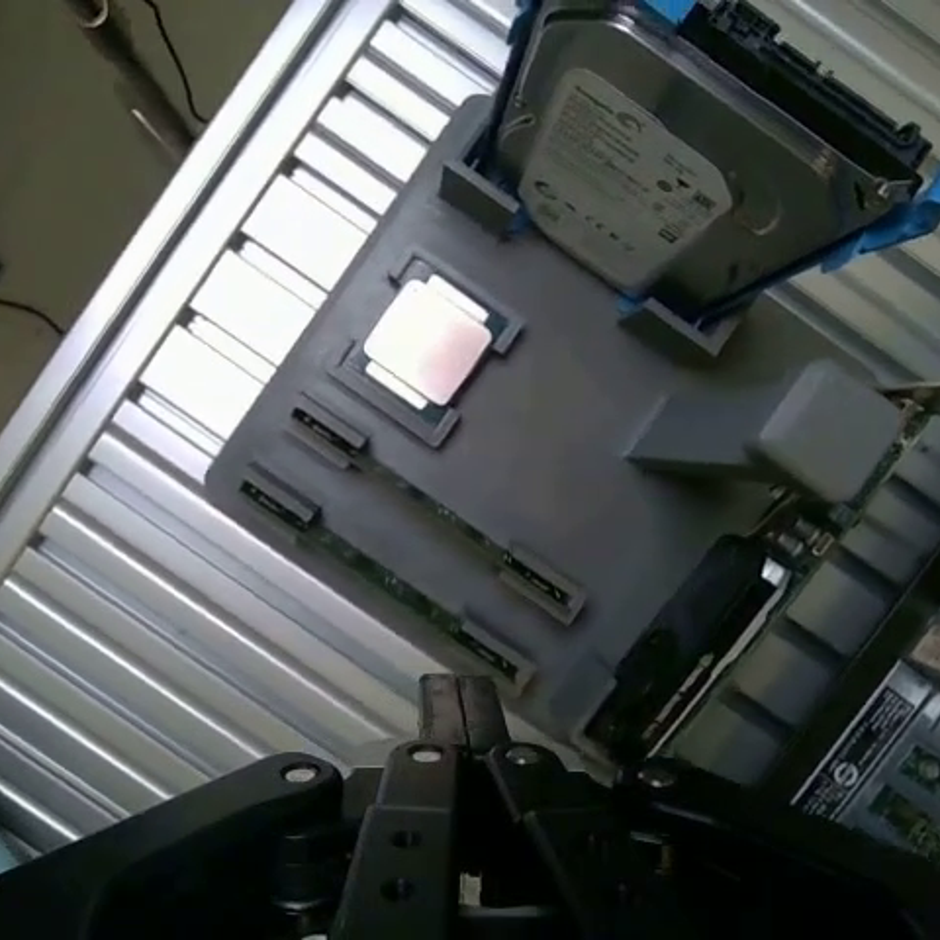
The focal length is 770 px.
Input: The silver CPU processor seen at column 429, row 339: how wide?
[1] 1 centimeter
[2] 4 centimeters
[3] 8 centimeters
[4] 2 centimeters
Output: 2
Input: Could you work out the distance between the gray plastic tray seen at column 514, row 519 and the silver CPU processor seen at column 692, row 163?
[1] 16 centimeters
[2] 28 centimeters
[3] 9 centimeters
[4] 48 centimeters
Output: 1
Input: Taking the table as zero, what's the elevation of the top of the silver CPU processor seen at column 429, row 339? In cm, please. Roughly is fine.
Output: 2 centimeters.
